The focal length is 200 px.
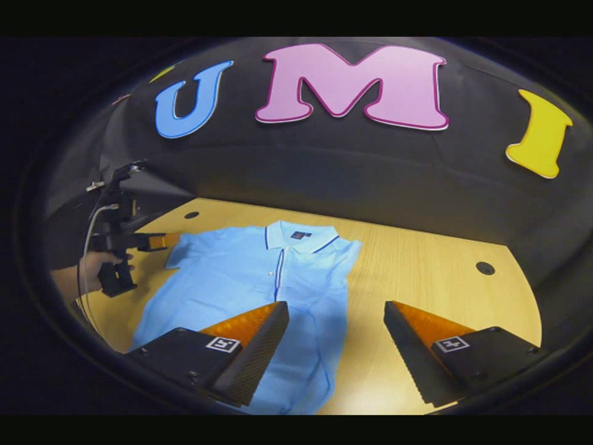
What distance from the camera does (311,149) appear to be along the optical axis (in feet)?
1.47

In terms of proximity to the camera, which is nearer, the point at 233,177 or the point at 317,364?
the point at 317,364

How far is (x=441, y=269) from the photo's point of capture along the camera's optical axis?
0.35 meters

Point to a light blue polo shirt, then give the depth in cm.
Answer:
(237, 278), 37.3 cm

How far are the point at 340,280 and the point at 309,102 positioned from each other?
43.4 centimetres

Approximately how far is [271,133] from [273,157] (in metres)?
0.08

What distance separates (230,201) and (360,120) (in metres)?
0.56

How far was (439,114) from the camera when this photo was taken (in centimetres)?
25.2

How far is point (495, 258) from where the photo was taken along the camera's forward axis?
0.34 metres

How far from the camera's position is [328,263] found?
40.4cm

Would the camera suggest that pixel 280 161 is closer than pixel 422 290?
No

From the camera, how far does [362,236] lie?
492mm

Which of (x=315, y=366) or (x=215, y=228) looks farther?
(x=215, y=228)

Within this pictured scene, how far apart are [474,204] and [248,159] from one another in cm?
64.2

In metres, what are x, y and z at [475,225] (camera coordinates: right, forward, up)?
(0.501, 0.388, -0.007)

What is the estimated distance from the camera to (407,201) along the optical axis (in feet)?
1.44

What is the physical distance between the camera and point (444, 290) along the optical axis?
0.30 m

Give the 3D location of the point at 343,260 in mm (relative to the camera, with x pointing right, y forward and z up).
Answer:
(100, 406, -93)
